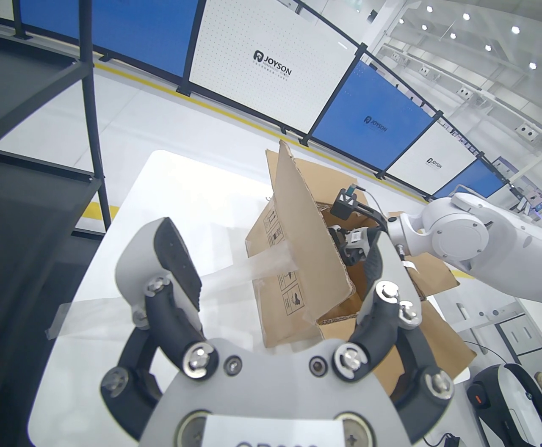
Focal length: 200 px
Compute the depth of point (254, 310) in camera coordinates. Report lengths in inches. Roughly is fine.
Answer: 16 in.
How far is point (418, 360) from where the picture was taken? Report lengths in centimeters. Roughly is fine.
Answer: 7 cm.
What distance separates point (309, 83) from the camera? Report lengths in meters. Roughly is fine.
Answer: 2.09 m.
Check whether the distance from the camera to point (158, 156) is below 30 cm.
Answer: No.
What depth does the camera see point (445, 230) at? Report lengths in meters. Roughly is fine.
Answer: 0.29 m.
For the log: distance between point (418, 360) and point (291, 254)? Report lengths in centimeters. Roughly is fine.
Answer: 23 cm.
